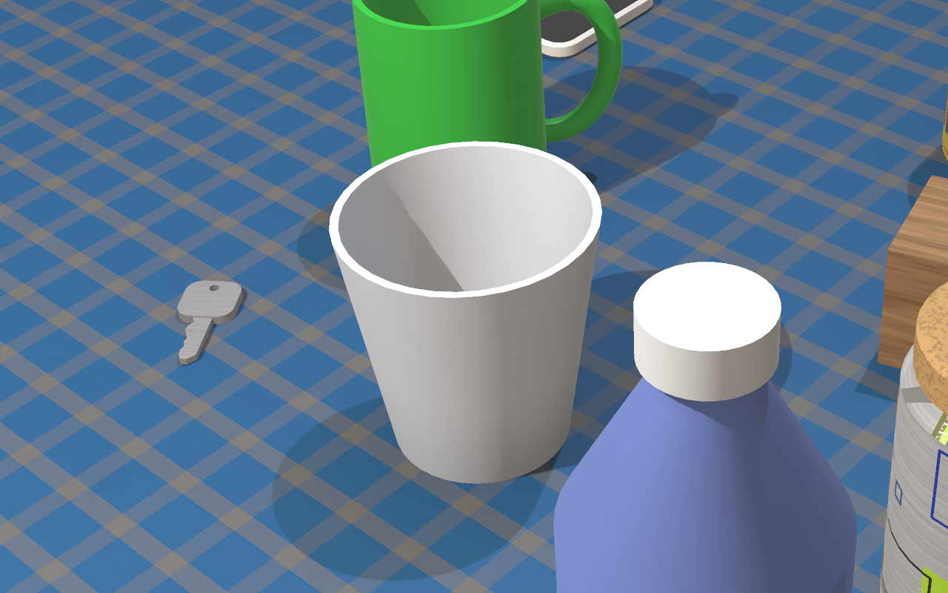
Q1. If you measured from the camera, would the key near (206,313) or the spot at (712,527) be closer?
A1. spot at (712,527)

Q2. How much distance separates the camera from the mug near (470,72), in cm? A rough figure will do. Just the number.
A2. 69

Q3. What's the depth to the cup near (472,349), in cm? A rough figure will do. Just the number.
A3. 57

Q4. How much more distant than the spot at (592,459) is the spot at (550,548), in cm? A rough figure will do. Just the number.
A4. 20

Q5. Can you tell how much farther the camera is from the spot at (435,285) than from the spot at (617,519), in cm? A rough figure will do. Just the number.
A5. 26

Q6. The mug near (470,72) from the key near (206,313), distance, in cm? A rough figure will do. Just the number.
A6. 14

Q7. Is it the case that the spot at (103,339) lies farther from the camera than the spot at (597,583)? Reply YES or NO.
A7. YES

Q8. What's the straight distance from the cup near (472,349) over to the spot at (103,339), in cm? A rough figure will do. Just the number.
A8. 19

